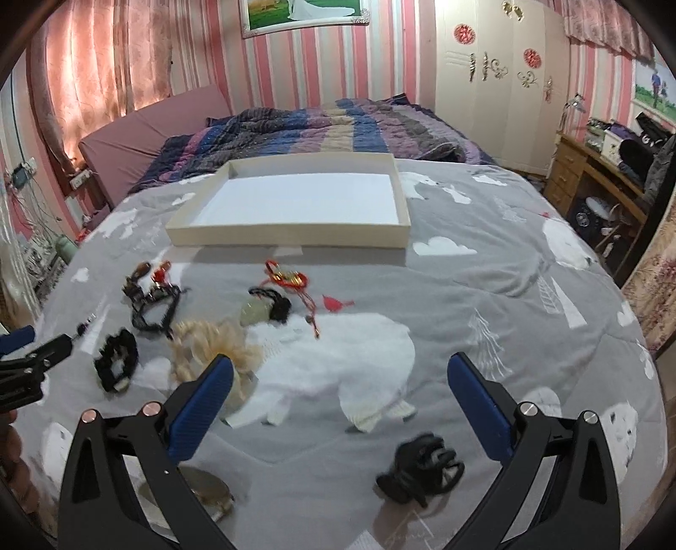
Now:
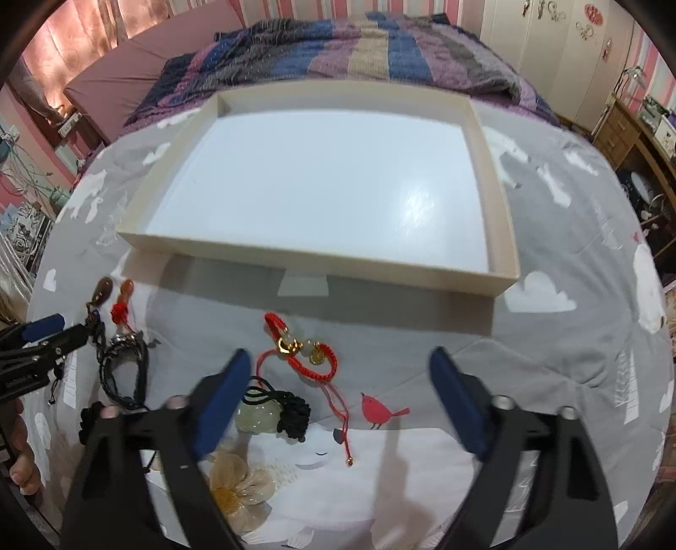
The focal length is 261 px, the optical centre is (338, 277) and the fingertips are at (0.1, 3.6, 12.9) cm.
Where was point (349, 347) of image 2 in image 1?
[315, 275]
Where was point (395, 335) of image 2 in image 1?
[342, 268]
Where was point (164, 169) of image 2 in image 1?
[195, 203]
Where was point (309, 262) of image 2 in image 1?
[291, 235]
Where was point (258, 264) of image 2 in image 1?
[261, 243]
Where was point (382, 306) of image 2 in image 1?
[334, 256]
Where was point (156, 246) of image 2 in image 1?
[192, 240]
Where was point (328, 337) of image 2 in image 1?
[302, 271]
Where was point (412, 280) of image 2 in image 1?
[350, 240]
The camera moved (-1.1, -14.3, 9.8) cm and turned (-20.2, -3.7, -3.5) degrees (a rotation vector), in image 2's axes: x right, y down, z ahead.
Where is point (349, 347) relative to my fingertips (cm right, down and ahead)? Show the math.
Same point in image 1: (315, 275)
Lens distortion: small
Corrected for the turn = (315, 275) rotated by (20.2, 3.7, 3.5) degrees = (334, 178)
Parallax in y = 178 - 347 = -169 px
Pixels from centre = 178 - 277 = -99 px
Depth = (focal length · move down - pixels from centre · move ahead) / parallax = (261 · (-14.3) - (-99) · 9.8) / (-169) = (-3732.3 - (-970.2)) / (-169) = -2762.1 / (-169) = 16.3 cm
Right of the camera = (x - centre x) · depth / focal length = (349 - 338) · 16.3 / 261 = 0.7 cm
Down from the camera = (y - centre y) · depth / focal length = (347 - 277) · 16.3 / 261 = 4.4 cm
From the fingertips = (right, down, depth) - fingertips = (0.7, 4.4, 16.3) - (0.1, 3.6, 12.9) = (0.6, 0.8, 3.4) cm
Is that point where the fingertips would close? no
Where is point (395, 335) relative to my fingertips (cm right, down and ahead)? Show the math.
Same point in image 1: (342, 268)
Lens distortion: small
Corrected for the turn = (342, 268) rotated by (20.2, 3.7, 3.5) degrees = (364, 171)
Parallax in y = 171 - 335 = -164 px
Pixels from centre = 171 - 277 = -106 px
Depth = (focal length · move down - pixels from centre · move ahead) / parallax = (261 · (-14.3) - (-106) · 9.8) / (-164) = (-3732.3 - (-1038.8)) / (-164) = -2693.5 / (-164) = 16.4 cm
Right of the camera = (x - centre x) · depth / focal length = (395 - 338) · 16.4 / 261 = 3.6 cm
Down from the camera = (y - centre y) · depth / focal length = (335 - 277) · 16.4 / 261 = 3.6 cm
From the fingertips = (right, down, depth) - fingertips = (3.6, 3.6, 16.4) - (0.1, 3.6, 12.9) = (3.5, 0.0, 3.5) cm
Is that point where the fingertips would close? no
